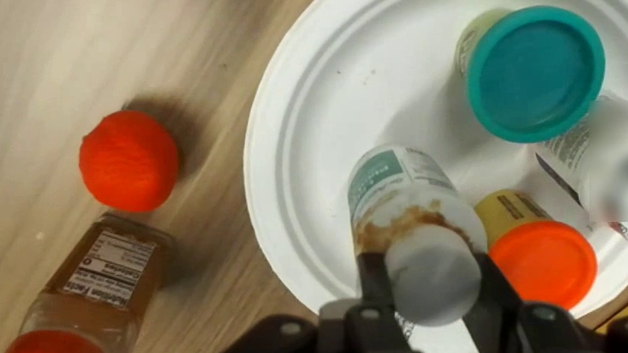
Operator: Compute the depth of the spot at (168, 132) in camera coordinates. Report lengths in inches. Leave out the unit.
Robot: 10.7
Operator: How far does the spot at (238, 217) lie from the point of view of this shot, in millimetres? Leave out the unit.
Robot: 292
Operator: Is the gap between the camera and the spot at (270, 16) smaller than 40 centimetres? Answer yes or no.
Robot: Yes
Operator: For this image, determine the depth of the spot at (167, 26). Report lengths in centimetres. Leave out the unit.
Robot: 25.4
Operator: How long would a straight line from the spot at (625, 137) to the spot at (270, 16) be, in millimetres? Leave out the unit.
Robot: 157
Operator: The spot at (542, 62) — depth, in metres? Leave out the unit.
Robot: 0.206
